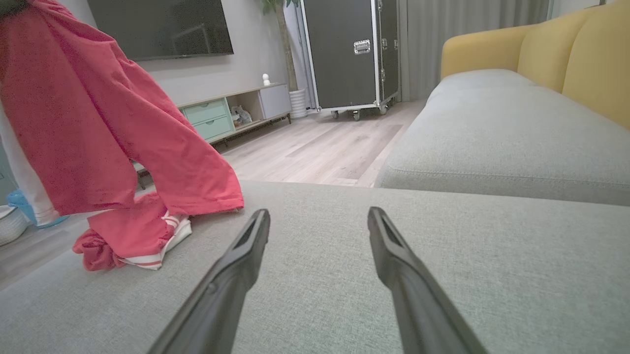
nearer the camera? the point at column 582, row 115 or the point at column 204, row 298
The point at column 204, row 298.

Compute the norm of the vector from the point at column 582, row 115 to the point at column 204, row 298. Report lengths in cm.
98.0 cm.

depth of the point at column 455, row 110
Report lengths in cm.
81.9 cm.

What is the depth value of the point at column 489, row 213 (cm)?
28.5 cm.

